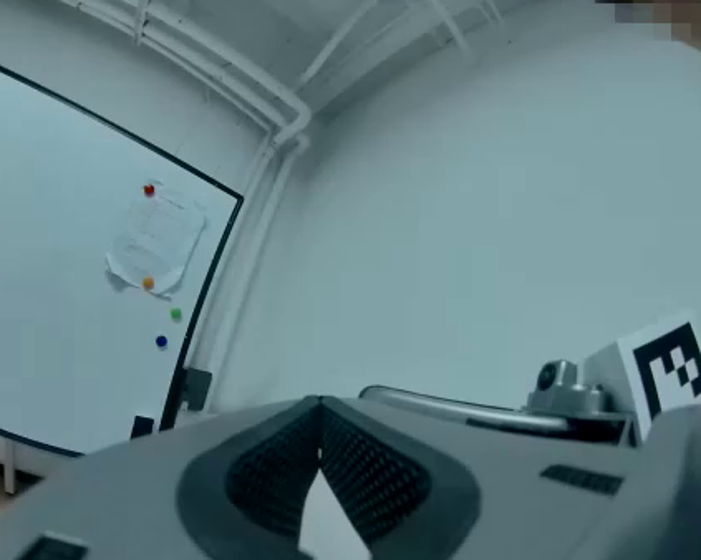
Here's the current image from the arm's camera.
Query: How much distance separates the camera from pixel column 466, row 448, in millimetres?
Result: 68
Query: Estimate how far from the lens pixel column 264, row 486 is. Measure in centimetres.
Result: 6.6
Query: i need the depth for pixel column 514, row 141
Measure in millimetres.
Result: 917
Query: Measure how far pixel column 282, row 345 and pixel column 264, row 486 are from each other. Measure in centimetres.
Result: 146.0
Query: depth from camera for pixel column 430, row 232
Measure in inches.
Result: 42.4
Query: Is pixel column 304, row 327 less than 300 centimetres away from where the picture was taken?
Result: yes
